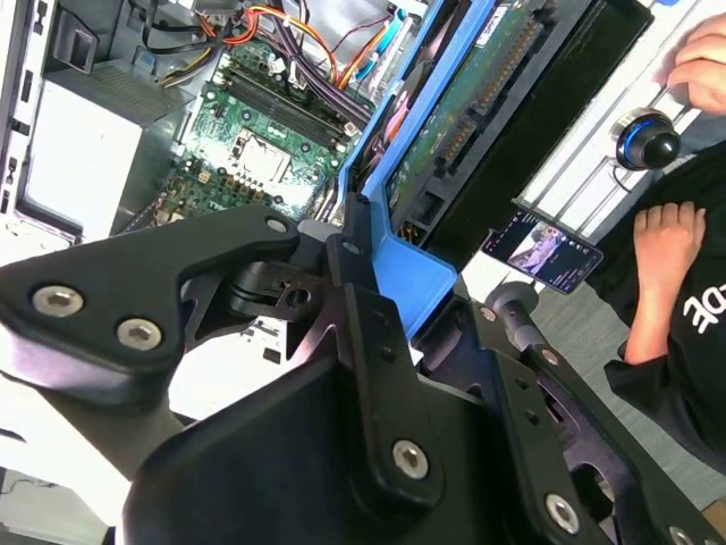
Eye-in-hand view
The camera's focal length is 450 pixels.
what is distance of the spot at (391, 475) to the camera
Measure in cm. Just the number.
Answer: 6.1
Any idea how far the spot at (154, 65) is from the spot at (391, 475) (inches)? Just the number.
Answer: 21.6
